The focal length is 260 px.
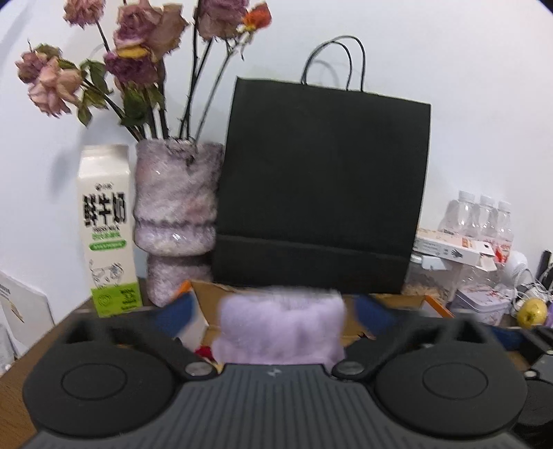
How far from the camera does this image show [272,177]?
0.297m

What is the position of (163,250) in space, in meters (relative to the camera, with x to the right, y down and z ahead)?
(-0.140, 0.026, 0.302)

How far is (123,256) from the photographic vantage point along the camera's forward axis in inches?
11.65

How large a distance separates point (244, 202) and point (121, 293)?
212 millimetres

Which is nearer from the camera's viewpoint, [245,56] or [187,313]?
[187,313]

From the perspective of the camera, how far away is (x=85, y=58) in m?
0.349

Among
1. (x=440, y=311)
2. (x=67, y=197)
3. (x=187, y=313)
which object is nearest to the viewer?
(x=187, y=313)

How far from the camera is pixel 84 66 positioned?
22.1cm

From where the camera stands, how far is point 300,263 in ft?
1.033

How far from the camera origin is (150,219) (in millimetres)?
293

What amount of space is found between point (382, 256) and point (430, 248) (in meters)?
0.080

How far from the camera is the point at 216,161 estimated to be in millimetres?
309

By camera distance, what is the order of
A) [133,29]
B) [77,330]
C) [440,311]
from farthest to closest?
[440,311] > [133,29] > [77,330]

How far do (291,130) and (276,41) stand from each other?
210 millimetres

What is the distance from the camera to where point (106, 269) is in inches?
11.16

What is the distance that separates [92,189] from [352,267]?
0.337m

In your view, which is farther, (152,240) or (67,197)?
(67,197)

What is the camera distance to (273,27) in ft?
1.116

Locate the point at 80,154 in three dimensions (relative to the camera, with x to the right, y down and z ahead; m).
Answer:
(-0.403, -0.155, 0.405)

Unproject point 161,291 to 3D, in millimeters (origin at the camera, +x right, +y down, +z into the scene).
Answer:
(-161, 88, 335)

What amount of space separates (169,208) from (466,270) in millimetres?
497

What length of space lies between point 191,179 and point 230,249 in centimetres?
9.8

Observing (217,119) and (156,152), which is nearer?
(156,152)
